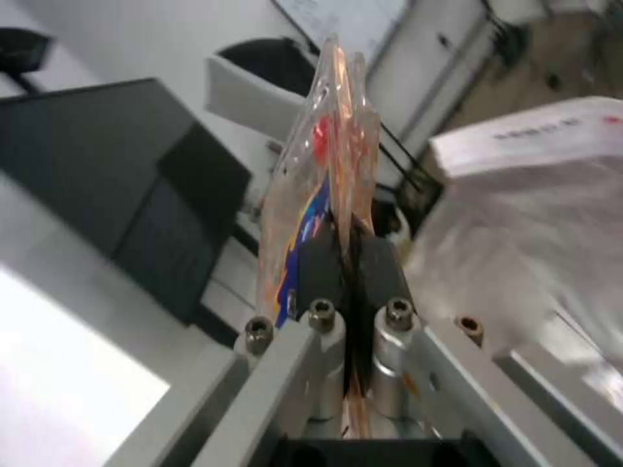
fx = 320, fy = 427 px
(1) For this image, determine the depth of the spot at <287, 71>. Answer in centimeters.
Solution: Close to 162.6 centimeters.
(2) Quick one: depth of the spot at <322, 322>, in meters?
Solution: Depth: 0.090 meters.
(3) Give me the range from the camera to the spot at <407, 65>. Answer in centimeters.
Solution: The camera is 272.0 centimeters from the spot at <407, 65>.
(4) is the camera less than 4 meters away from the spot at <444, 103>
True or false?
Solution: True
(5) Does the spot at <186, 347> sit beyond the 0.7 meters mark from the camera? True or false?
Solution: True
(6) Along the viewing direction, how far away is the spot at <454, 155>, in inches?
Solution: Looks like 13.8 inches.
